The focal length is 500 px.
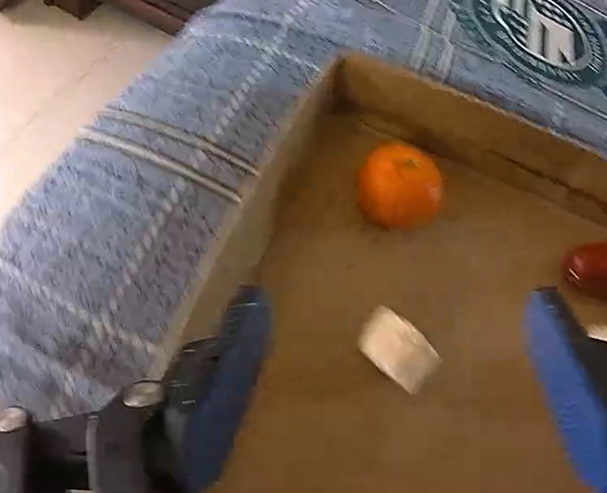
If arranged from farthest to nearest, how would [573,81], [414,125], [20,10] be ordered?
[20,10]
[573,81]
[414,125]

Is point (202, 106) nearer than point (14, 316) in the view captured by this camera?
No

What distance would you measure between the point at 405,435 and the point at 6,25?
1507 mm

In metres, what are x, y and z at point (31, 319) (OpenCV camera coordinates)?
(-0.101, 0.030, 0.164)

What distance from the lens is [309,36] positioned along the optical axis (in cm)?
24.6

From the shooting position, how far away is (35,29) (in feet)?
3.849

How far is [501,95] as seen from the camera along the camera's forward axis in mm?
258

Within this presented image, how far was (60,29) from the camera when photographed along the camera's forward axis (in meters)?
1.189

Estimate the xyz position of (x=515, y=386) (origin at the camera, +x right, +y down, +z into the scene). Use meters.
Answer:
(0.083, 0.060, 0.185)

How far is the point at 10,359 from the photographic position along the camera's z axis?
0.512 feet

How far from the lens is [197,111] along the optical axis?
21.7 cm

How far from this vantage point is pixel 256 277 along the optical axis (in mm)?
192

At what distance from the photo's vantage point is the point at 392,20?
26.9 centimetres

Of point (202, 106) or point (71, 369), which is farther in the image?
point (202, 106)

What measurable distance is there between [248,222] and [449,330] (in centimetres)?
9.0

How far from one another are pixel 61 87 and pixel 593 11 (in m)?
1.184

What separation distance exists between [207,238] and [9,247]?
0.084m
